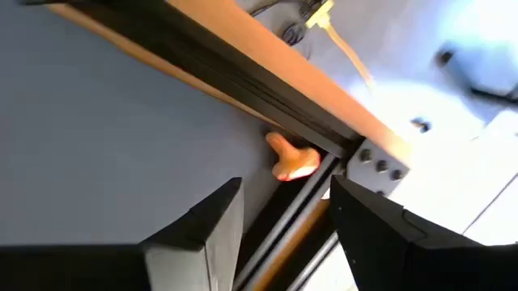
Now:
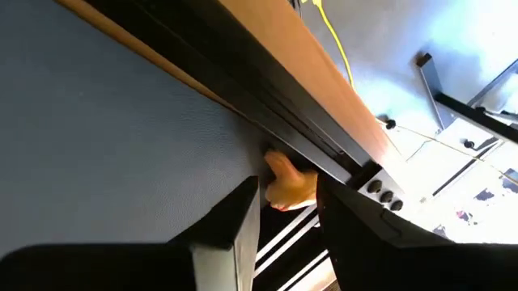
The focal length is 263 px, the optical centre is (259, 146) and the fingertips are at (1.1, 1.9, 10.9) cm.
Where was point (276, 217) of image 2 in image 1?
[283, 187]
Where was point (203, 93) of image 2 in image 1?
[204, 91]
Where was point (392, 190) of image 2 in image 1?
[386, 159]
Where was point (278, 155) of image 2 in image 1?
[276, 135]
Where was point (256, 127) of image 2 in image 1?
[254, 116]
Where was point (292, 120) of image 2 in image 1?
[284, 109]
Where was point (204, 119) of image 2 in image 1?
[205, 111]
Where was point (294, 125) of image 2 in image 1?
[286, 112]
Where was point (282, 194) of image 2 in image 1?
[284, 166]
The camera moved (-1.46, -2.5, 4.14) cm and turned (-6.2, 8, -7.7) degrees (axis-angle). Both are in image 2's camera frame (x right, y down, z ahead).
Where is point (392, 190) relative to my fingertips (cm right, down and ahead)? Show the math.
Same point in image 1: (386, 159)
Lens distortion: small
Corrected for the turn = (386, 159) rotated by (6.2, -8, 7.7) degrees = (342, 144)
Parallax in x = 342 - 392 = -50 px
Pixels from centre = 342 - 259 = 83 px
Depth = (focal length · move right - pixels from centre · move ahead) / parallax = (263 · (-1.46) - 83 · 4.14) / (-50) = (-383.98 - 343.62) / (-50) = -727.6 / (-50) = 14.6 cm
Right of the camera = (x - centre x) · depth / focal length = (392 - 259) · 14.6 / 263 = 7.4 cm
Down from the camera = (y - centre y) · depth / focal length = (190 - 146) · 14.6 / 263 = 2.4 cm
Offset = (right, down, depth) - fingertips = (7.4, 2.4, 14.6) - (1.1, 1.9, 10.9) = (6.3, 0.5, 3.7) cm
If I closed now, would that point be between the fingertips? no
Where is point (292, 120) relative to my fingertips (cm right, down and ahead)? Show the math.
Same point in image 1: (284, 109)
Lens distortion: small
Corrected for the turn = (284, 109) rotated by (6.2, -8, 7.7) degrees = (254, 81)
Parallax in y = 81 - 120 = -39 px
Pixels from centre = 81 - 146 = -65 px
Depth = (focal length · move down - pixels from centre · move ahead) / parallax = (263 · (-2.5) - (-65) · 4.14) / (-39) = (-657.5 - (-269.1)) / (-39) = -388.4 / (-39) = 10.0 cm
Right of the camera = (x - centre x) · depth / focal length = (292 - 259) · 10.0 / 263 = 1.3 cm
Down from the camera = (y - centre y) · depth / focal length = (120 - 146) · 10.0 / 263 = -1.0 cm
Offset = (right, down, depth) - fingertips = (1.3, -1.0, 10.0) - (1.1, 1.9, 10.9) = (0.2, -2.9, -0.9) cm
If I closed now, would that point be between the fingertips? no
